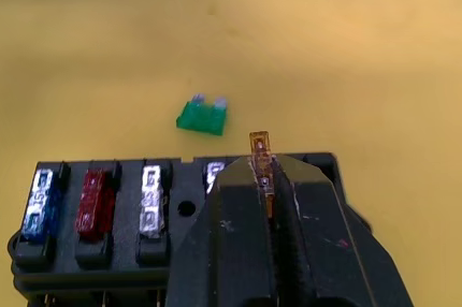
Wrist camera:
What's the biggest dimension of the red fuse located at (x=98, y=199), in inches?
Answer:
0.7 inches
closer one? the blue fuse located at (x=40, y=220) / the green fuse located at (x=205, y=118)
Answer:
the blue fuse
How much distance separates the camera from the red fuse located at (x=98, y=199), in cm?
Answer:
11.3 centimetres
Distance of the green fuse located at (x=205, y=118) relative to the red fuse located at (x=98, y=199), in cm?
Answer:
6.3 centimetres
